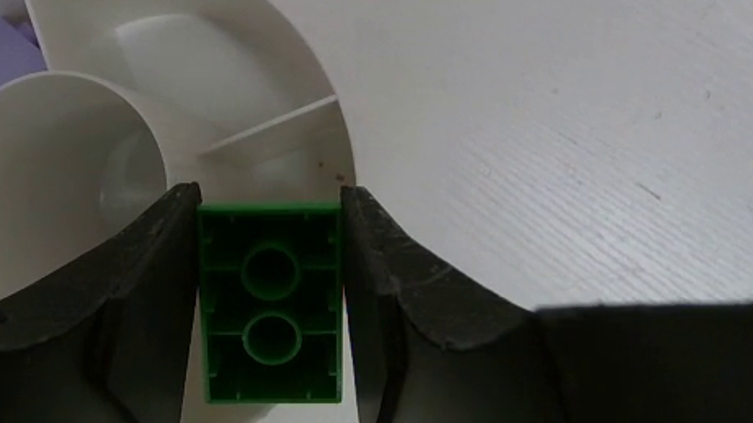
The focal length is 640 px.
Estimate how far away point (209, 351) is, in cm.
13.7
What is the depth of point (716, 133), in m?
0.244
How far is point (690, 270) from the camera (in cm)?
24.0
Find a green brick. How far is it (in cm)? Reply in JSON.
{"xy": [268, 288], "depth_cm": 13.6}
